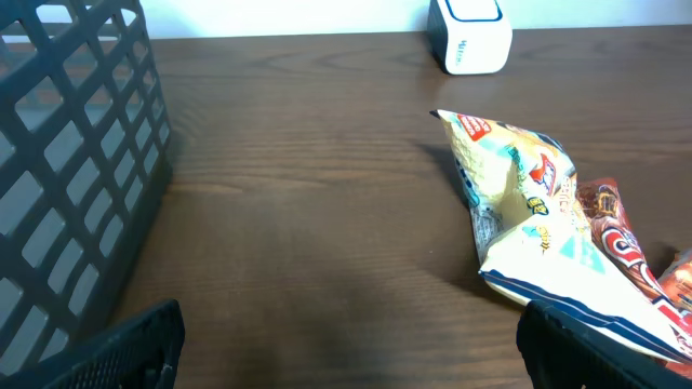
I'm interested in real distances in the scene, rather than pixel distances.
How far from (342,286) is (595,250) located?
15.7cm

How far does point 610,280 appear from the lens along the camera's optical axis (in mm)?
191

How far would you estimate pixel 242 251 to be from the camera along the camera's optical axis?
10.50 inches

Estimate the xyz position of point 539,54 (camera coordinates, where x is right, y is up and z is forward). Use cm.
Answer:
(28.9, 21.4, 52.9)

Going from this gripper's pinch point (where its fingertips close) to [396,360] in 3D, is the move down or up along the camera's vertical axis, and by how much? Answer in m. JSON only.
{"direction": "down", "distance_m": 0.068}

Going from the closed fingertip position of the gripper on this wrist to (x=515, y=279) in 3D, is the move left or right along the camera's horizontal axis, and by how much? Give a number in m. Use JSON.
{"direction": "right", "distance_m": 0.086}

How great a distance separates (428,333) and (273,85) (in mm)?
344

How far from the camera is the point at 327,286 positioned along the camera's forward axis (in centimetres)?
24.8

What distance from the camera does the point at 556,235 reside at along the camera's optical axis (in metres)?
0.19

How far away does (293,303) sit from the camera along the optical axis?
23.8 centimetres

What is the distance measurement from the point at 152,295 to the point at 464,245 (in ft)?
0.76

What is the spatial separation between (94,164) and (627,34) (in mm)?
786

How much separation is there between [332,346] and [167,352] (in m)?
0.14

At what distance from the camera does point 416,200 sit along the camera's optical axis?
0.31 meters

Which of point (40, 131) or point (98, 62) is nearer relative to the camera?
point (40, 131)

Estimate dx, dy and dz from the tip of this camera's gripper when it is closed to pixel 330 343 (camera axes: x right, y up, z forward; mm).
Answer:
(-11, -60, 125)

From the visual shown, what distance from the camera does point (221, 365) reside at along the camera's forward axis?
20.9 centimetres

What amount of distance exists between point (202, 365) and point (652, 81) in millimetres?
630

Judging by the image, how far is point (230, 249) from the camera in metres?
0.27

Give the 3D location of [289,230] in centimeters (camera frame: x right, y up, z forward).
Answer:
(-4.8, -2.8, 28.1)

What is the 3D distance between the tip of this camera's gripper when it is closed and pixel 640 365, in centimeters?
6.3

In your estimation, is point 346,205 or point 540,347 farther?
point 346,205

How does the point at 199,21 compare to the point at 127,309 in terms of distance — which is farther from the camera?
the point at 199,21

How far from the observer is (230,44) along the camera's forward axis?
520 millimetres

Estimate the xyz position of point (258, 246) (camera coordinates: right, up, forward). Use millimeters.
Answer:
(-69, -40, 269)

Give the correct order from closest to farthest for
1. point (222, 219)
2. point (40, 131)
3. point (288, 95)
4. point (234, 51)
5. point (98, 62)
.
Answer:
1. point (40, 131)
2. point (98, 62)
3. point (222, 219)
4. point (288, 95)
5. point (234, 51)

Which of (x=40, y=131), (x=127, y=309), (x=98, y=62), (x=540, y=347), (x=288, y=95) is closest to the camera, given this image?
(x=540, y=347)
